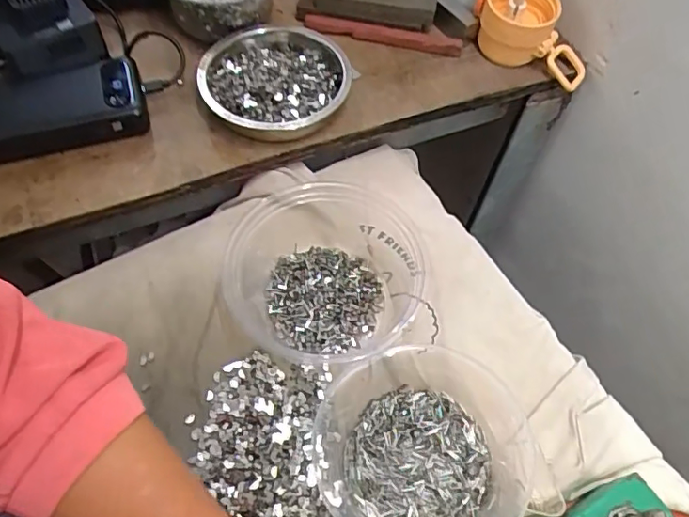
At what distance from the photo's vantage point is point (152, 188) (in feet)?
1.402

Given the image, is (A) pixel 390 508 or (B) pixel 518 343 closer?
(A) pixel 390 508

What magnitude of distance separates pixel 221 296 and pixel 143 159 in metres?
0.135

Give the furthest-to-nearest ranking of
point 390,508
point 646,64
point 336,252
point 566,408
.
point 646,64 → point 336,252 → point 566,408 → point 390,508

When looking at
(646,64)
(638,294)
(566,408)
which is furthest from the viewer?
(638,294)

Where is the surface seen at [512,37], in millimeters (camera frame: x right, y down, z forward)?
(153, -201, 503)

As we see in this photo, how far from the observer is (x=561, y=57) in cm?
51.3

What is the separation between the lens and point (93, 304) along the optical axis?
1.323 feet

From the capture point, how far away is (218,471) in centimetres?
34.0

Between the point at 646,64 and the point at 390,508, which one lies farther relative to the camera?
the point at 646,64

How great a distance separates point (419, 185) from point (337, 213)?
88mm

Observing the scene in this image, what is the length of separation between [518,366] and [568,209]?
0.288 metres

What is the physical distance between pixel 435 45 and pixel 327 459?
38.7 cm

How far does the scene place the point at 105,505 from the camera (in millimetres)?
256

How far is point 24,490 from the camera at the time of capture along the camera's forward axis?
0.855 ft

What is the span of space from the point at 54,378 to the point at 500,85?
0.432 metres

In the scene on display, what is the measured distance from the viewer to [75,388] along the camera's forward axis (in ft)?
0.903

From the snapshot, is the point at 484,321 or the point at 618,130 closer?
the point at 484,321

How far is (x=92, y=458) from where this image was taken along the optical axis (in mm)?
263

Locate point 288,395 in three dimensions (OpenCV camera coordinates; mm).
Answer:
(-38, 91, 369)

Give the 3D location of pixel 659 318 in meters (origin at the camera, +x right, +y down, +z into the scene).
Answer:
(0.318, 0.060, 0.558)

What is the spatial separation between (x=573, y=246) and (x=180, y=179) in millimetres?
442

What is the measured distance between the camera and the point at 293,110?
45.1cm
